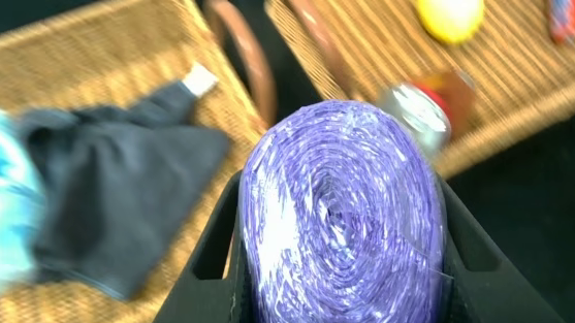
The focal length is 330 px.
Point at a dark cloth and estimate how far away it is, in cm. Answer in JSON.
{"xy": [127, 163], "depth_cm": 28.1}
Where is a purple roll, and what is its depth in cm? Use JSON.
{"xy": [343, 215], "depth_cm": 7.9}
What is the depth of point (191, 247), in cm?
30.4
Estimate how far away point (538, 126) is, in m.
0.35
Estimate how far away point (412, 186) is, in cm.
8.3
